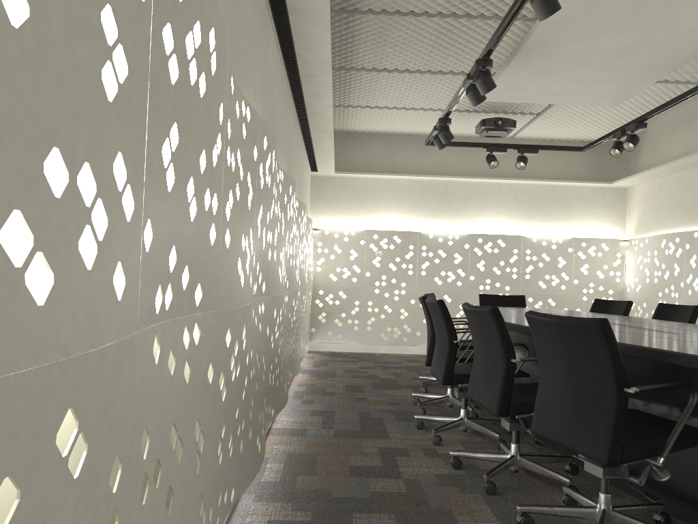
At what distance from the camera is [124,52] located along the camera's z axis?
81 centimetres

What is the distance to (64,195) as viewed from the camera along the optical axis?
0.62 meters

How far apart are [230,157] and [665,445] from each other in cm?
156

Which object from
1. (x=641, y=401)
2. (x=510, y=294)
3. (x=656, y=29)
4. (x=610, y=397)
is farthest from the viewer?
(x=510, y=294)

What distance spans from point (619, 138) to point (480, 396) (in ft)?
9.98

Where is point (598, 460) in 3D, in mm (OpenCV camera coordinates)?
(767, 608, 1856)

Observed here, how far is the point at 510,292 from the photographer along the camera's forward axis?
6.90m

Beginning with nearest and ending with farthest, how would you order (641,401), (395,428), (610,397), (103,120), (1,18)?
(1,18) < (103,120) < (610,397) < (641,401) < (395,428)

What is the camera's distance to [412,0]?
3557 millimetres

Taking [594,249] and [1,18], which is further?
[594,249]

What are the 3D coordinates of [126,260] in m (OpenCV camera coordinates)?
(-0.30, 0.00, 0.82)

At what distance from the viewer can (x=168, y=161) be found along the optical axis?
1.03m

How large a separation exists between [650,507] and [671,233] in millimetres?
4495

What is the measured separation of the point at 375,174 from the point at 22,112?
6.35 meters

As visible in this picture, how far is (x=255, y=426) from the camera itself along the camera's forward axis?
7.34 feet

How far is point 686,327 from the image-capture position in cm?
312

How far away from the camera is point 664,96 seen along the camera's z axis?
5.15m

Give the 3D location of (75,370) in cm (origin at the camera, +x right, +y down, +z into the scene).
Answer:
(-29, 11, 64)

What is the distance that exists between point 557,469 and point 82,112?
271cm

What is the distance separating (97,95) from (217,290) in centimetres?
82

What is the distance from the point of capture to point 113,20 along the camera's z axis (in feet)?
2.54

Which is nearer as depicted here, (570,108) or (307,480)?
(307,480)

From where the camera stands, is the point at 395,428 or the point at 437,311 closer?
the point at 437,311
